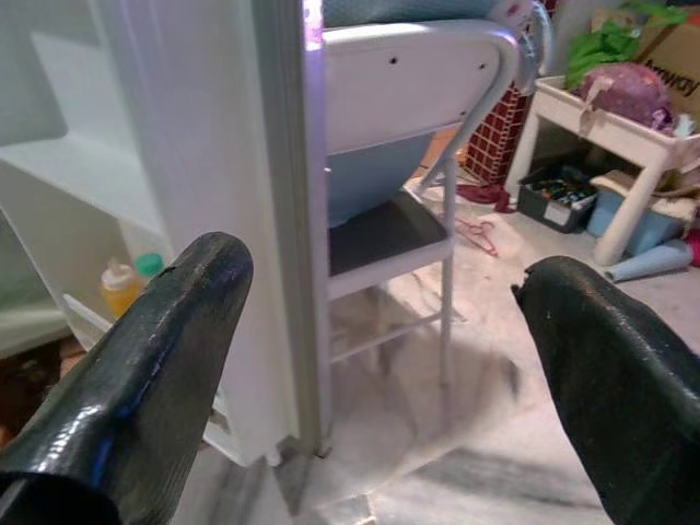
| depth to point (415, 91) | 523 mm. |
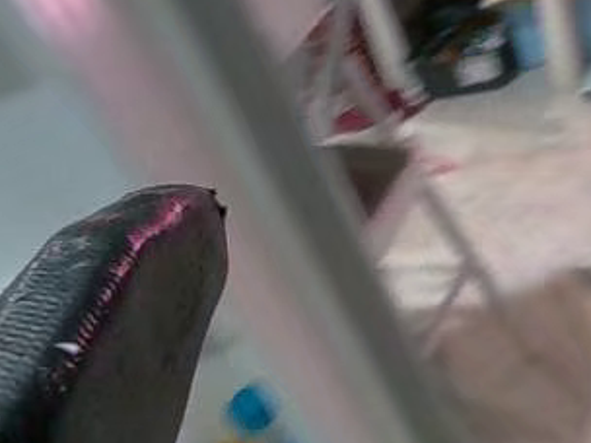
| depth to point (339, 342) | 478 mm. |
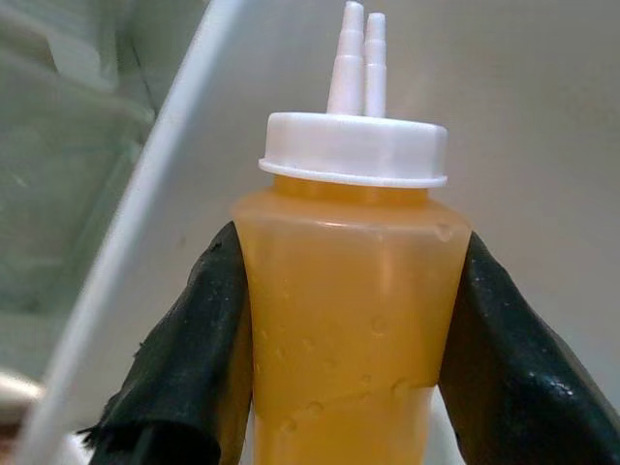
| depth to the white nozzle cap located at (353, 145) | 66 mm. |
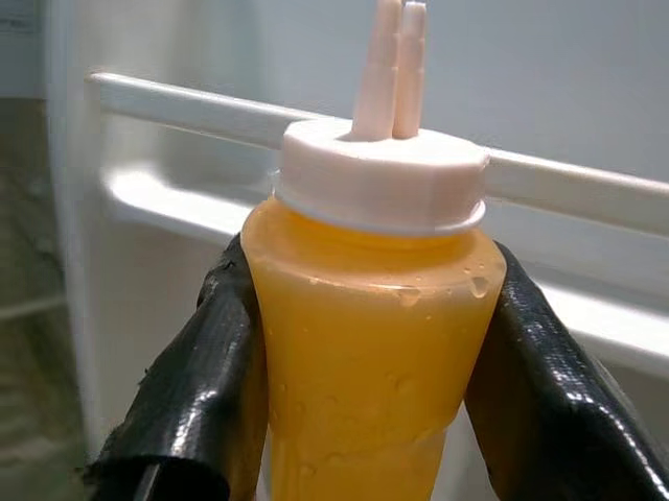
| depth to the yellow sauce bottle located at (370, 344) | 60 mm. |
